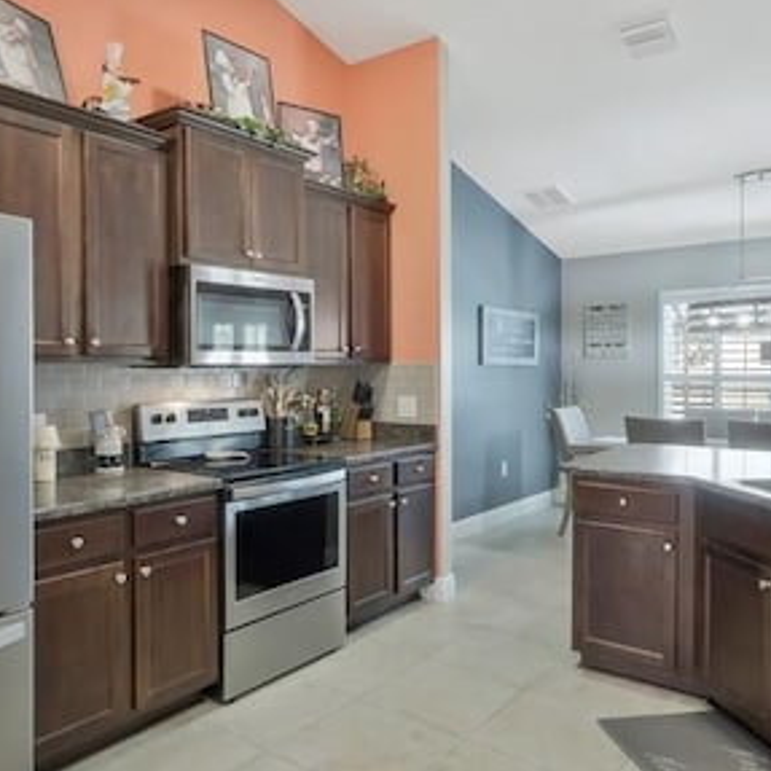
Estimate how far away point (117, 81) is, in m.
2.92
